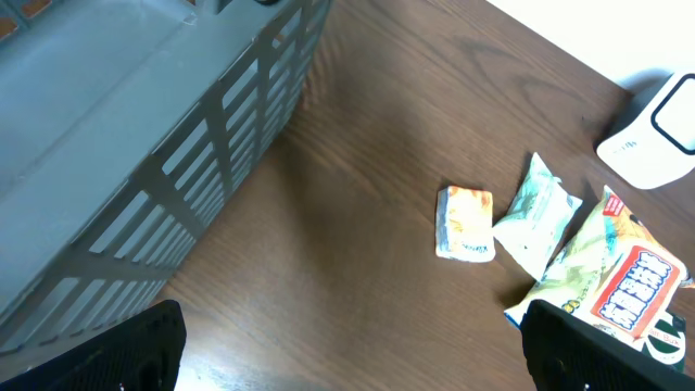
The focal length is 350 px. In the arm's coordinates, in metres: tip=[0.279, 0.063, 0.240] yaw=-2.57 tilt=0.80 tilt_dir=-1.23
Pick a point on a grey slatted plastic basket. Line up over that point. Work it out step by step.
Grey slatted plastic basket: at (158, 226)
Going straight down, the gripper lands at: (284, 314)
Gap right in the image ~ -0.071 m
Gap up in the image ~ 0.039 m
Image right, in the arm's axes = (cos(yaw), sin(yaw)) = (cos(-2.57), sin(-2.57)) = (-0.841, -0.541)
Image up, in the arm's axes = (-sin(yaw), cos(yaw)) = (0.541, -0.841)
Move = gap right * image right + gap up * image up = -0.071 * (-0.841, -0.541) + 0.039 * (0.541, -0.841) = (0.081, 0.006) m
New position = tip + move = (0.279, 0.063) + (0.081, 0.006) = (0.360, 0.069) m
Length of the move = sqrt(0.081**2 + 0.006**2) = 0.081 m
Lined up before moving (within 0.02 m)? 0.081 >= 0.02, so no
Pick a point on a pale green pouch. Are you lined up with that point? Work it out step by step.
Pale green pouch: at (529, 229)
Going straight down, the gripper lands at: (284, 314)
Gap right in the image ~ 0.247 m
Gap up in the image ~ 0.087 m
Image right, in the arm's axes = (cos(yaw), sin(yaw)) = (cos(-2.57), sin(-2.57)) = (-0.841, -0.541)
Image up, in the arm's axes = (-sin(yaw), cos(yaw)) = (0.541, -0.841)
Move = gap right * image right + gap up * image up = 0.247 * (-0.841, -0.541) + 0.087 * (0.541, -0.841) = (-0.161, -0.207) m
New position = tip + move = (0.279, 0.063) + (-0.161, -0.207) = (0.118, -0.144) m
Length of the move = sqrt((-0.161)**2 + (-0.207)**2) = 0.262 m
Lined up (within 0.02 m)? 0.262 >= 0.02, so no
